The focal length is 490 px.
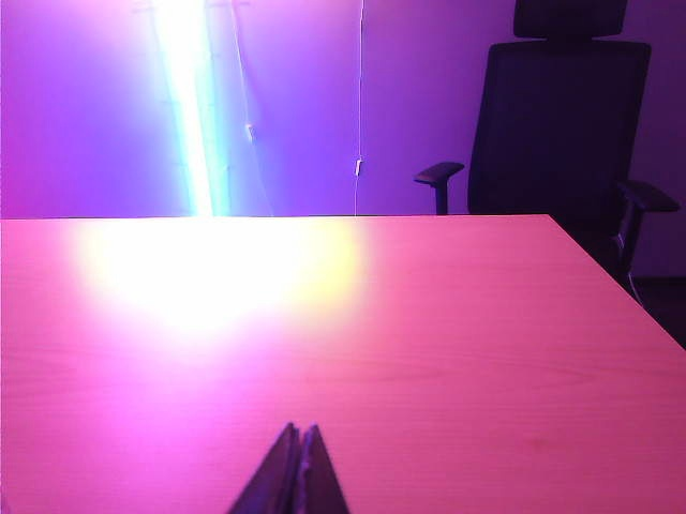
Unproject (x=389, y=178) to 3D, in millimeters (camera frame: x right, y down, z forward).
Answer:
(152, -291, 1835)

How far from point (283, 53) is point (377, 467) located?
161.8 cm

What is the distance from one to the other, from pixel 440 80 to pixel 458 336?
1.450 meters

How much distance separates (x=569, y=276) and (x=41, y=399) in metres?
0.509

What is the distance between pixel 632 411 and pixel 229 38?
167.4cm

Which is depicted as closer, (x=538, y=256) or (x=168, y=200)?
(x=538, y=256)

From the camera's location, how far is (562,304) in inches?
18.99

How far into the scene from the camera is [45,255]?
0.620 m

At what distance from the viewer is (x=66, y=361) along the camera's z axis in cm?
41.4

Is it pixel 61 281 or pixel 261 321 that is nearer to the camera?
pixel 261 321

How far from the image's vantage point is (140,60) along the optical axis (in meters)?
1.683

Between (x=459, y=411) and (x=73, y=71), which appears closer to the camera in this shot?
(x=459, y=411)

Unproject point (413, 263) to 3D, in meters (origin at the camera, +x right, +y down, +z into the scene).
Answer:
(0.076, 0.010, 0.575)

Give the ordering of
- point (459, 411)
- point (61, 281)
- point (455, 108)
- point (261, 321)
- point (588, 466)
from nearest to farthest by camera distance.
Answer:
point (588, 466) < point (459, 411) < point (261, 321) < point (61, 281) < point (455, 108)

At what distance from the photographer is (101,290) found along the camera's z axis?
1.733 feet

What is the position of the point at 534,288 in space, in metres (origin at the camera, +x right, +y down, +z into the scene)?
(0.195, 0.035, 0.514)

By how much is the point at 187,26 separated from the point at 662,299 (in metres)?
2.136

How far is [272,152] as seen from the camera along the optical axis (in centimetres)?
181.2

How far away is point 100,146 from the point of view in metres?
1.810

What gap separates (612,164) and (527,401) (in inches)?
48.03

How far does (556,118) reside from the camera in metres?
1.386

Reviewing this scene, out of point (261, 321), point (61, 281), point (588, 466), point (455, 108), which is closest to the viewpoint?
point (588, 466)

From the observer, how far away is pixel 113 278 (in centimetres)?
55.5
